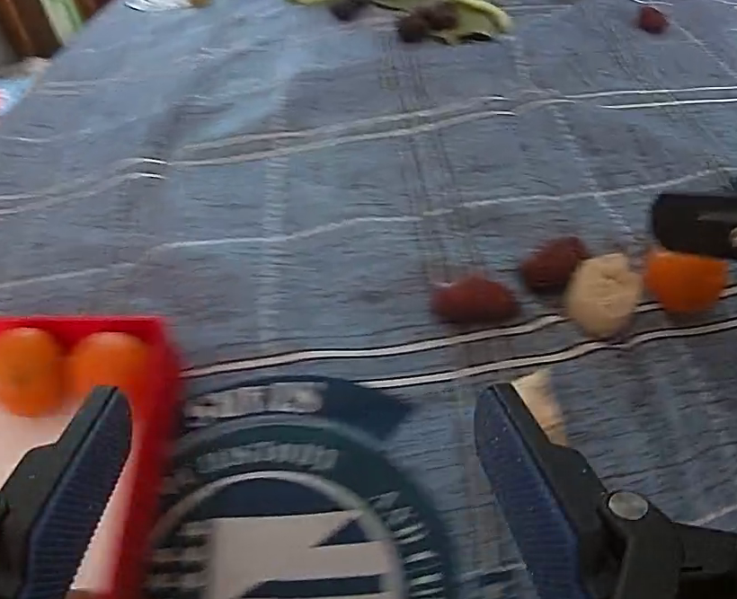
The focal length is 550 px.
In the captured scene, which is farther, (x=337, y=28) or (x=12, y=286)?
(x=337, y=28)

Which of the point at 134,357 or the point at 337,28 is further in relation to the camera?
the point at 337,28

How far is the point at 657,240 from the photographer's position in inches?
6.21

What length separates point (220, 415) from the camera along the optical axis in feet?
0.629

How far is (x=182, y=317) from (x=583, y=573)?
19.2 centimetres

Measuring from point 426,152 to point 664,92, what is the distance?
0.533 feet

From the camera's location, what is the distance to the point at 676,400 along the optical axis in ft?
0.552

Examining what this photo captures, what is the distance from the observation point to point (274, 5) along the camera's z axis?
453 mm

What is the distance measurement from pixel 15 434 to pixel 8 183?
219 mm

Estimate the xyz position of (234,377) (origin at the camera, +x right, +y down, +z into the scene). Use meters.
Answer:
(-0.050, 0.030, 0.202)

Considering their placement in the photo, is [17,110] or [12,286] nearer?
[12,286]

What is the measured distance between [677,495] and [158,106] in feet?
1.236

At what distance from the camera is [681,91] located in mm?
286

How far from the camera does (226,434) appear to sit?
0.186m

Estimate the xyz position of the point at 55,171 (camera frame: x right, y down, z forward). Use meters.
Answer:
(-0.209, -0.083, 0.320)

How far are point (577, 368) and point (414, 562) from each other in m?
0.086

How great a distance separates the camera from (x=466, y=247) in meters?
0.228

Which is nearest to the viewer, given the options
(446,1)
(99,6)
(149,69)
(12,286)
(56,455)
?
(56,455)

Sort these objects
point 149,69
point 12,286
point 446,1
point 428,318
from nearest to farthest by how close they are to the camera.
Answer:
point 428,318, point 12,286, point 446,1, point 149,69

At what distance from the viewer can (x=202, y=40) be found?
42.5cm

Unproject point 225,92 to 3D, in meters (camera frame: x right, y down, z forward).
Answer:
(-0.096, -0.140, 0.348)

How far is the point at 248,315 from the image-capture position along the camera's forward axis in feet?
0.721

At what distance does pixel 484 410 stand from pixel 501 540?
6.4 cm
